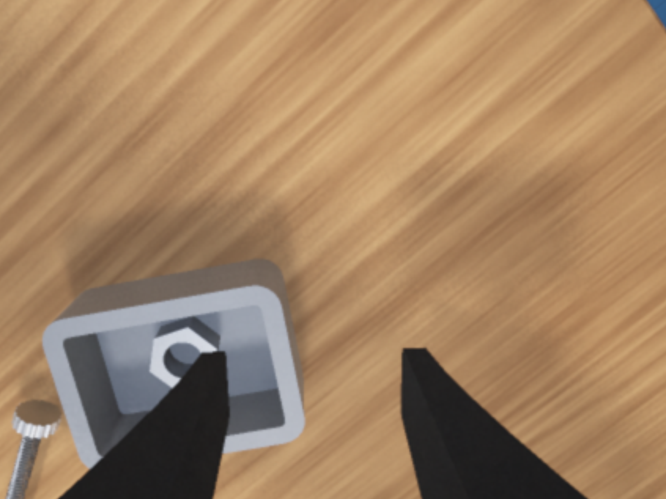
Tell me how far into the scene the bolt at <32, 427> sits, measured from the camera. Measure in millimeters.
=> roughly 248 mm
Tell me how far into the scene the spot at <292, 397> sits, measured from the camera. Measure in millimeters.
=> roughly 234 mm
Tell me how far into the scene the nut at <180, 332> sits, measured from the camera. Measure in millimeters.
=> roughly 243 mm
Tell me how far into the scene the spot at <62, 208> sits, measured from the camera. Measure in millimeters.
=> roughly 243 mm
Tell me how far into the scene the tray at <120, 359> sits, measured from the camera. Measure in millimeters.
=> roughly 259 mm
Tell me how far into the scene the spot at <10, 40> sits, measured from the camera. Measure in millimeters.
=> roughly 225 mm
